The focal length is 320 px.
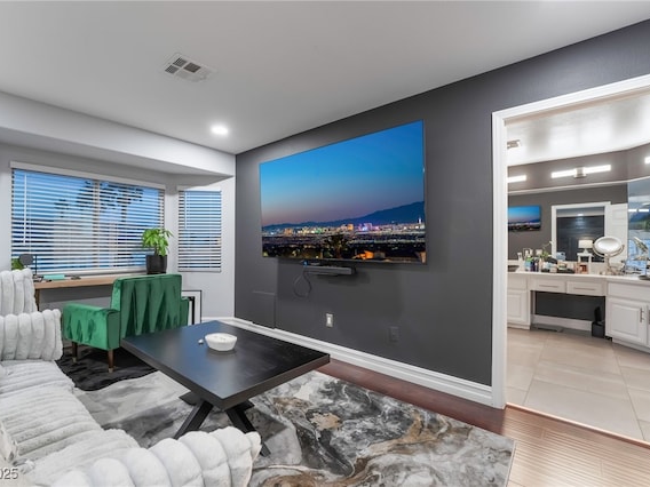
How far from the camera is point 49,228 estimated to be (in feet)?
11.6

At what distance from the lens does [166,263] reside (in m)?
4.29

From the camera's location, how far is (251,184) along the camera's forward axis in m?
4.33

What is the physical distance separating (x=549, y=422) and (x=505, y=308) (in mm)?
788

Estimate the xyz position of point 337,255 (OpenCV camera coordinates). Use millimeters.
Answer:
(117, 121, 3167)

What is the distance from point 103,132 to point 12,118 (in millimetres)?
685

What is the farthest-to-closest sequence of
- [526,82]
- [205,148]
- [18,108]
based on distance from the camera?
[205,148], [18,108], [526,82]

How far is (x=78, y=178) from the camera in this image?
374 cm

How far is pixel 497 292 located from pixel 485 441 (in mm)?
993

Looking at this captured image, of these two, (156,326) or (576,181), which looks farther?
(576,181)

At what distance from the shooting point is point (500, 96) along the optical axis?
2.38 metres

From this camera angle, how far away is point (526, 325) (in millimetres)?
4611

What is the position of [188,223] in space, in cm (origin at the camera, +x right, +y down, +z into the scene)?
(-200, -29, 458)

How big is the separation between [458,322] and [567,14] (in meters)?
2.10

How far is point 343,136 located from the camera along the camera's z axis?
3315 millimetres

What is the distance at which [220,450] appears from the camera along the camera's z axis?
0.77 m

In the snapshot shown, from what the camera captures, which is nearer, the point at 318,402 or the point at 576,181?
the point at 318,402

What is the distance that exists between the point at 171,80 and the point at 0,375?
224cm

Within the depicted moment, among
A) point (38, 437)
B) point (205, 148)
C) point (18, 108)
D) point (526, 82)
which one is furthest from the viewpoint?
point (205, 148)

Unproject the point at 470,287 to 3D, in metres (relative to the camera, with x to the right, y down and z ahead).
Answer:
(1.14, 0.34, 2.49)

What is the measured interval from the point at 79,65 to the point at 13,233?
215 cm

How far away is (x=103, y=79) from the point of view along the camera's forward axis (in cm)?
248
